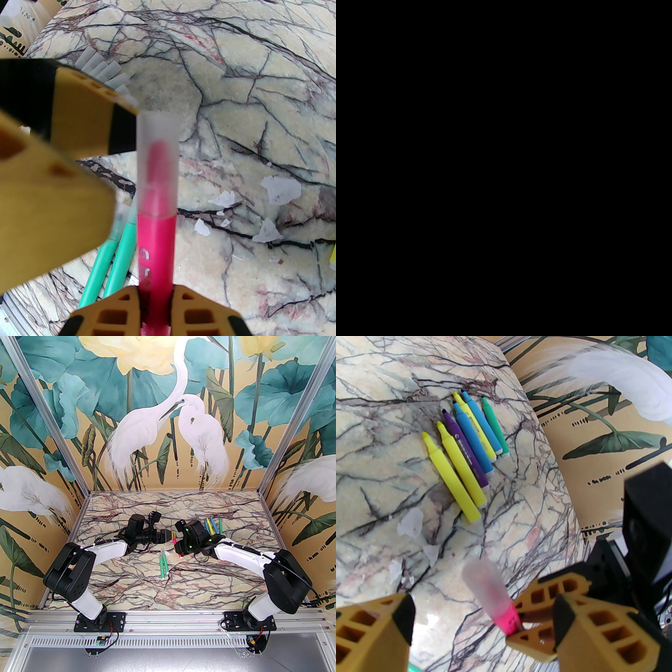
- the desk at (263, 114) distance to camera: 182 mm
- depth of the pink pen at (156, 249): 74 mm
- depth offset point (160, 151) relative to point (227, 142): -117 mm
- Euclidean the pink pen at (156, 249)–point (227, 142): 136 mm
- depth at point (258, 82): 190 mm
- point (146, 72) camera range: 237 mm
